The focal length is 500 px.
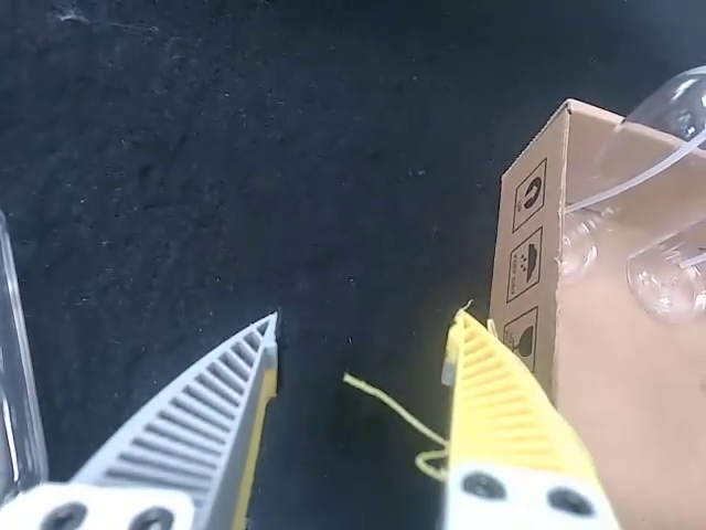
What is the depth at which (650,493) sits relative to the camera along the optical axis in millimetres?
187

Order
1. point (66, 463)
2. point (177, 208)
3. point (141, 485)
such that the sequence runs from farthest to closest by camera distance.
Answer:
point (177, 208), point (66, 463), point (141, 485)

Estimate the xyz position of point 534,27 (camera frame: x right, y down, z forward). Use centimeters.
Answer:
(11.2, -13.2, 28.9)

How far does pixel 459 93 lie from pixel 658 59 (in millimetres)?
142

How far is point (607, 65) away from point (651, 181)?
0.120m

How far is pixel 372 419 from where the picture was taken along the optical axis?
0.583 feet

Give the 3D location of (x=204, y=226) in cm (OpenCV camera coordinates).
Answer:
(-5.3, -1.2, 19.6)

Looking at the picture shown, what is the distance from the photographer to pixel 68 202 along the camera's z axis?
0.623ft

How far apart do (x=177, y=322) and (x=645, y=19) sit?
33.4 centimetres

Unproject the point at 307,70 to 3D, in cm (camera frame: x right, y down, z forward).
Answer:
(-1.6, -9.0, 24.1)

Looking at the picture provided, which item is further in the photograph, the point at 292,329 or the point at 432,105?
the point at 432,105

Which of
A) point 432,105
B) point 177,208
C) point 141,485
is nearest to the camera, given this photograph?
point 141,485

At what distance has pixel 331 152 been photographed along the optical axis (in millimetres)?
223

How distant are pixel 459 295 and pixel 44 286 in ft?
0.508

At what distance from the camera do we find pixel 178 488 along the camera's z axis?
0.079m

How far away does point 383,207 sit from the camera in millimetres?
216

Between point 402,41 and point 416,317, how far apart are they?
0.150 meters

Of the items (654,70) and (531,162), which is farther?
(654,70)

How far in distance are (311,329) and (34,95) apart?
0.490 ft

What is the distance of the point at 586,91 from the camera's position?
27.4 cm

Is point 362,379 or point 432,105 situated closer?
point 362,379

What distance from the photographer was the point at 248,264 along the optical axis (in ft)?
0.634

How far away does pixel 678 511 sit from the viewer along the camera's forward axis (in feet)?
0.610
